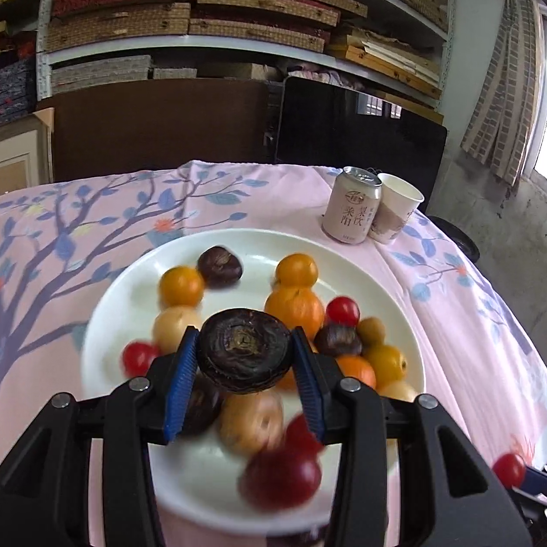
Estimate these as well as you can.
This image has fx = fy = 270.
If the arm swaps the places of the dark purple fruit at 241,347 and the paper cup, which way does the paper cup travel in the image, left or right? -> Left.
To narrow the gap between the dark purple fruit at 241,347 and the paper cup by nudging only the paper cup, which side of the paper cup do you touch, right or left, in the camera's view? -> Right.
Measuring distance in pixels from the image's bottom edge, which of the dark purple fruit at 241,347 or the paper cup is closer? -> The dark purple fruit.
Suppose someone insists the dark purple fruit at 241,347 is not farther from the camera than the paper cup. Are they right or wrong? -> Right.
